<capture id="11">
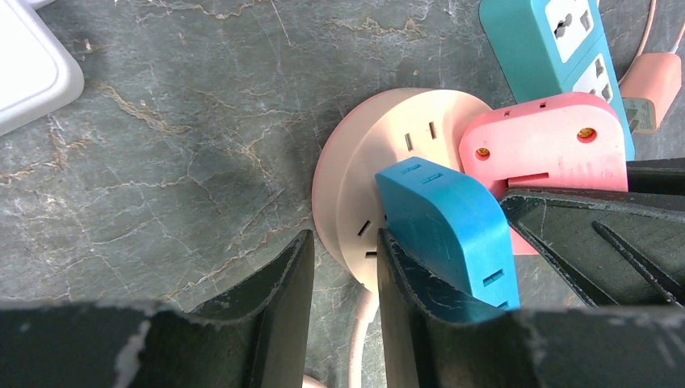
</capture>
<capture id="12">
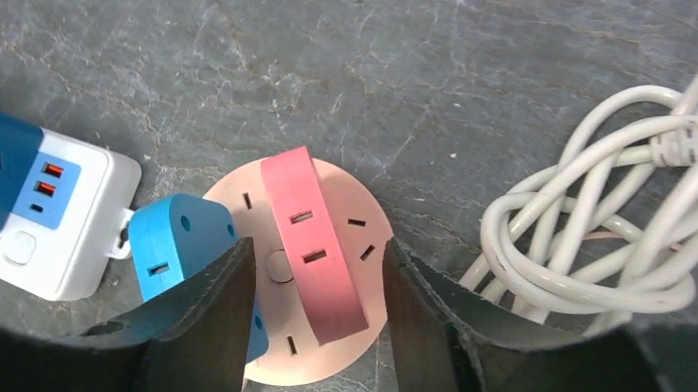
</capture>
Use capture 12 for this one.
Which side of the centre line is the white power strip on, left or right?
left
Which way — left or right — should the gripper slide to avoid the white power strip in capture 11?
right
